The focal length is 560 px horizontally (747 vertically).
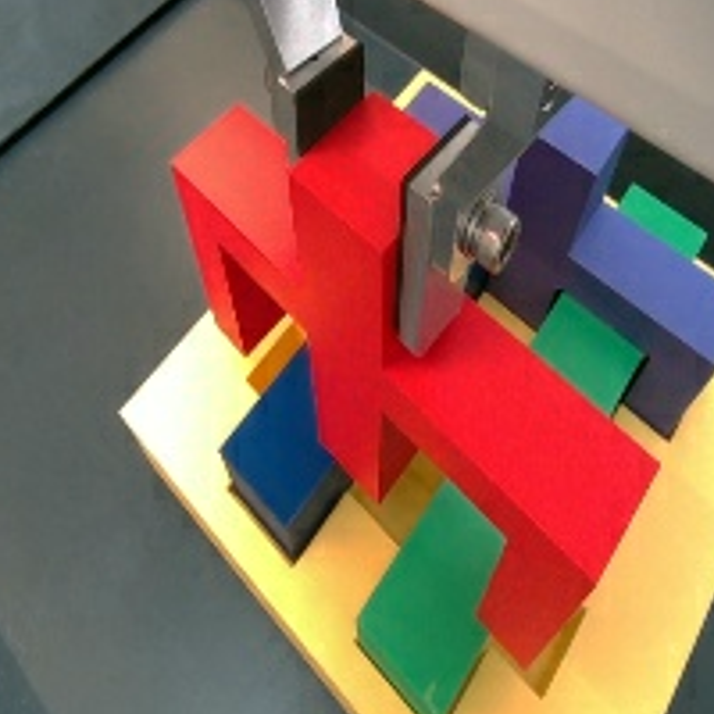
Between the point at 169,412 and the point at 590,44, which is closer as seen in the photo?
the point at 590,44

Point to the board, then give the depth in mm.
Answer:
[701,590], 217 mm

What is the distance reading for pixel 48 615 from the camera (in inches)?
10.51

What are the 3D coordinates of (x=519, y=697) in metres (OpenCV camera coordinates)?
(0.060, 0.094, 0.202)

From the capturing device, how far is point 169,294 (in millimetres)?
342

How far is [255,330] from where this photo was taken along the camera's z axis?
22.9 cm

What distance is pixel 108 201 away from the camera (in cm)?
37.2

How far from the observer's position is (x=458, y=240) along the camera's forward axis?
0.12m

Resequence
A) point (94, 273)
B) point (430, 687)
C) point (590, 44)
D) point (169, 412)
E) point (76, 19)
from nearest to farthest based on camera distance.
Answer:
point (590, 44)
point (430, 687)
point (169, 412)
point (94, 273)
point (76, 19)

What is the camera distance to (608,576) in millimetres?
220

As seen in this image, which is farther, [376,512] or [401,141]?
[376,512]

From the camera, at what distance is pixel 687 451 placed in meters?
0.24

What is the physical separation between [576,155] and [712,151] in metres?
0.15

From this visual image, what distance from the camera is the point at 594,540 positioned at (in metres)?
0.13

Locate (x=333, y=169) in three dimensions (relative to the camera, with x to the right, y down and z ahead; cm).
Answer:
(-0.6, -3.4, 13.5)

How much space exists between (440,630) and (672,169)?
0.903ft

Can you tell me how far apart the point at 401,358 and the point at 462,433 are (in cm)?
2.3

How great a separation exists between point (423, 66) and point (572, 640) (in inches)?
12.97
